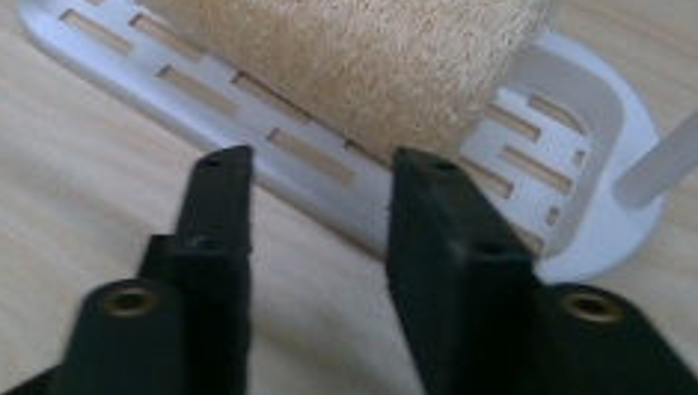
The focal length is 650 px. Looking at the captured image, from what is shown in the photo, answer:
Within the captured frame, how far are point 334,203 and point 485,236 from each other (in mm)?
68

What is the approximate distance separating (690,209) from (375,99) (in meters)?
0.09

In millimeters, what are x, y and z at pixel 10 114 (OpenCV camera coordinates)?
(-80, -20, 143)

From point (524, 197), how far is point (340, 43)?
0.06 m

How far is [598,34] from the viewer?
0.18m

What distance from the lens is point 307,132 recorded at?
0.499 ft

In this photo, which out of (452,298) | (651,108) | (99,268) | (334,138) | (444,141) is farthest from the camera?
(651,108)

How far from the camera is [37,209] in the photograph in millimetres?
135

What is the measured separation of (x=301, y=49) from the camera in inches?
4.69

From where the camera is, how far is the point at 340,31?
11.5cm

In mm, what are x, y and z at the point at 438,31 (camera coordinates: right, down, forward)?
(15, -29, 112)

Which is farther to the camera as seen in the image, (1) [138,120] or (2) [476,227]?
(1) [138,120]

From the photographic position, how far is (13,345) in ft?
0.41

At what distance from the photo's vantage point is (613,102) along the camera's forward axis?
0.507 ft

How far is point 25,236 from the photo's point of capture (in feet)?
0.43

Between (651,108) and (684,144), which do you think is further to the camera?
(651,108)

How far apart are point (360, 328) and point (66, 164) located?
7.5 cm

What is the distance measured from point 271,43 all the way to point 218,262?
62 mm

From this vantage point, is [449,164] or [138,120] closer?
[449,164]

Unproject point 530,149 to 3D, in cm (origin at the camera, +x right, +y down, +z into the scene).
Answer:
(4.2, -1.2, 16.0)

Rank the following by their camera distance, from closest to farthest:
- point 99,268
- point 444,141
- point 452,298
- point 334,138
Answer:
point 452,298, point 444,141, point 99,268, point 334,138

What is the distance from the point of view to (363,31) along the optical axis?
0.11m
